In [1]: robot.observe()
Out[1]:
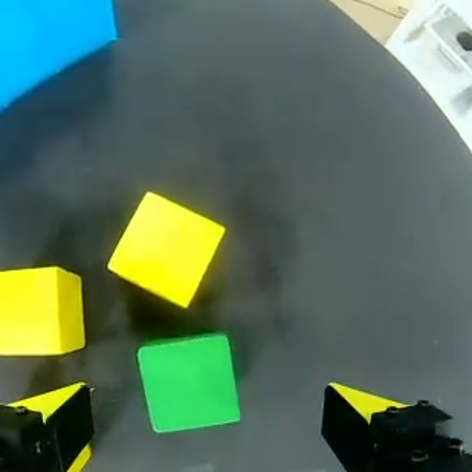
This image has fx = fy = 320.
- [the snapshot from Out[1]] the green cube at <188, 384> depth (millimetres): 97
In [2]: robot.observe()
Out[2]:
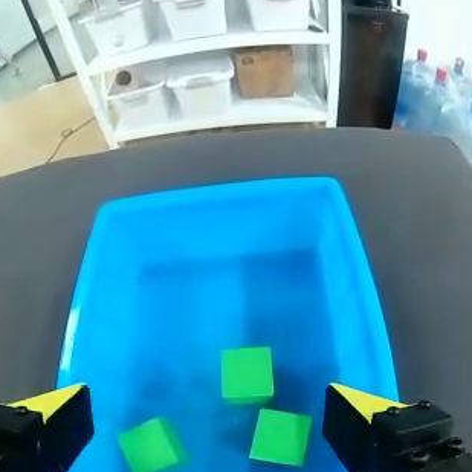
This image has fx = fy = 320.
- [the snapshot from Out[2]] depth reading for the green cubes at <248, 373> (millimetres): 179
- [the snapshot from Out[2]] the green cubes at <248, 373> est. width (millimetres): 31
